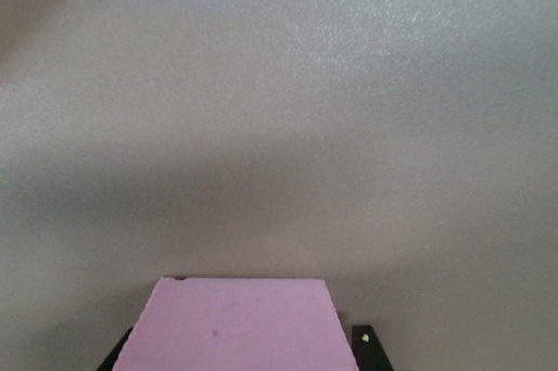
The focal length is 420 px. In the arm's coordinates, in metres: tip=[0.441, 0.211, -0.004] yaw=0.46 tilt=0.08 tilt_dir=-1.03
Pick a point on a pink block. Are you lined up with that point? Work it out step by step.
Pink block: at (232, 362)
Going straight down, the gripper lands at: (251, 334)
Gap right in the image ≈ -0.001 m
Gap up in the image ≈ 0.024 m, ignoring height (the point only appears below the landing spot because of the viewpoint)
Image right, in the arm's axes = (cos(yaw), sin(yaw)) = (cos(0.46), sin(0.46)) = (0.896, 0.444)
Image up, in the arm's axes = (-sin(yaw), cos(yaw)) = (-0.444, 0.896)
Move = gap right · image right + gap up · image up = -0.001 · (0.896, 0.444) + 0.024 · (-0.444, 0.896) = (-0.012, 0.021) m
Target = tip + move = (0.441, 0.211) + (-0.012, 0.021) = (0.429, 0.232) m
Length of the move = √((-0.012)² + 0.021²) = 0.024 m
Lined up (within 0.02 m)? 0.024 ≥ 0.02, so no
